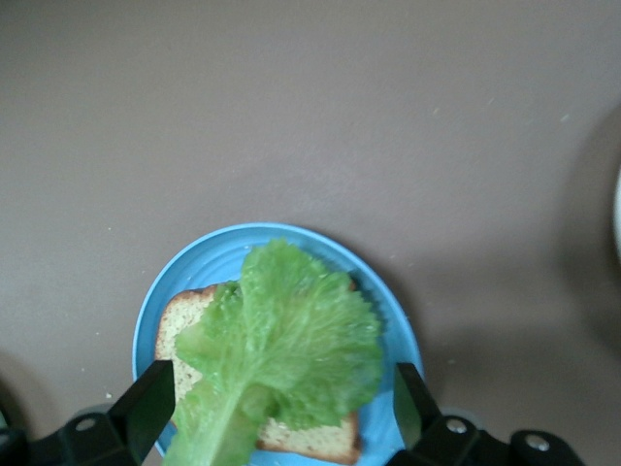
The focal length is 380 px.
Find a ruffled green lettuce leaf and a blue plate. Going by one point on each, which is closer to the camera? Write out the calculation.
Ruffled green lettuce leaf: at (292, 335), depth ≈ 21.6 cm
Blue plate: at (199, 260), depth ≈ 26.5 cm
Depths: 21.6 < 26.5
Answer: ruffled green lettuce leaf
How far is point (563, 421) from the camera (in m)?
0.22
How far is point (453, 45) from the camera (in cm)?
23.0
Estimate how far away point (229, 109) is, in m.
0.27
